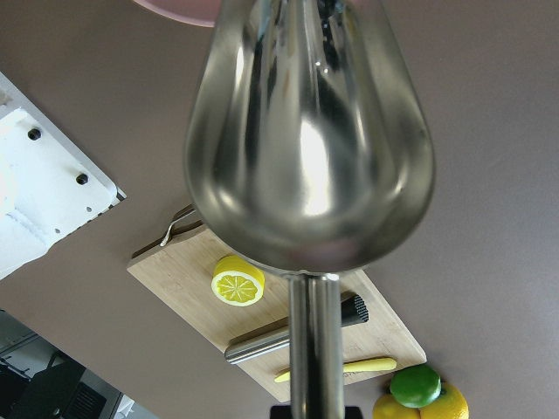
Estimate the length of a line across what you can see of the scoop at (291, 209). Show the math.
Actual size ≈ 8.5 cm
Edge pixels: (197, 209), (425, 209)
Size in the image = 425 - 197 = 228 px
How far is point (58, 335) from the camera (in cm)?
61.0
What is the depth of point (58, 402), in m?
1.616
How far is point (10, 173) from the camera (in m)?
0.426
